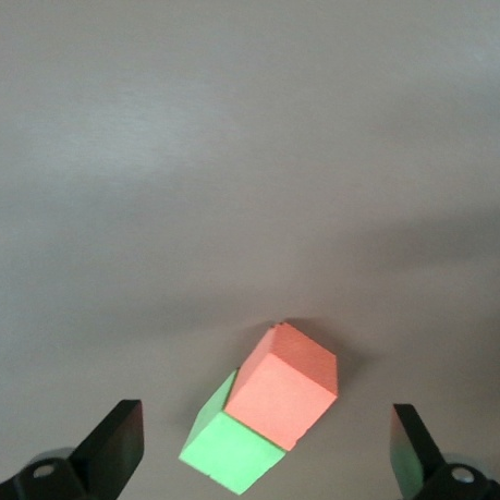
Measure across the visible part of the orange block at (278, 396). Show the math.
Actual size ≈ 8.2 cm
Edge pixels: (255, 431), (316, 343)
Apparent size = √((316 − 255)² + (431 − 343)²) = 107 px
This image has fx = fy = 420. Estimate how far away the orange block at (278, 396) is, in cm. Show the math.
Depth = focal length × actual size / apparent size = 420 × 8.2 / 107 = 32.2 cm
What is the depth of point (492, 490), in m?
0.102
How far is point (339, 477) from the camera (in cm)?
39.7
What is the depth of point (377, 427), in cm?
37.4
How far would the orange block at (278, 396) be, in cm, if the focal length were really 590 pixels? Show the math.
Depth = focal length × actual size / apparent size = 590 × 8.2 / 107 = 45.2 cm
